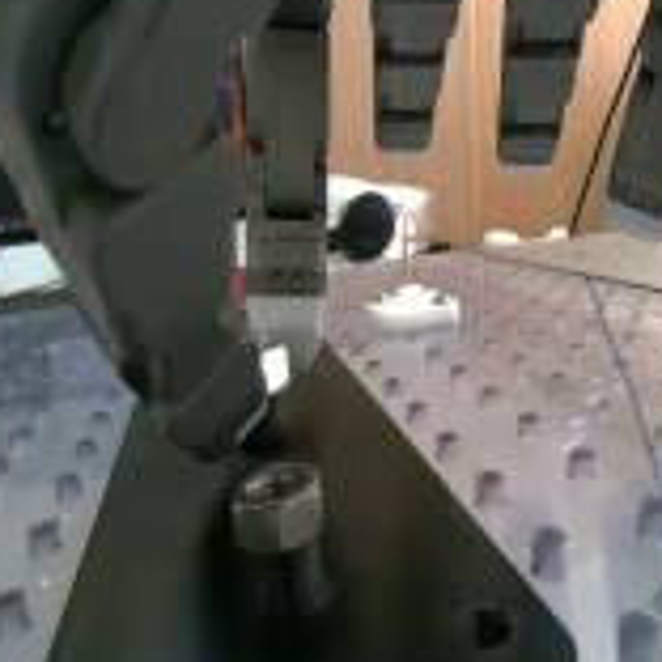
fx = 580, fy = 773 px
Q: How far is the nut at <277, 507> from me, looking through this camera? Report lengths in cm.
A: 8.3 centimetres
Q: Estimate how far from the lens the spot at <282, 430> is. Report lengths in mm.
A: 156 millimetres
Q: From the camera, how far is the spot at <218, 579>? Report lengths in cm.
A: 9.9 centimetres
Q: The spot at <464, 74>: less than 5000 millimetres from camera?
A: Yep
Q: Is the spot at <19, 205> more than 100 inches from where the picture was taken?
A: Nope
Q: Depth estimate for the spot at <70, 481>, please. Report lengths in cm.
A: 16.4 centimetres
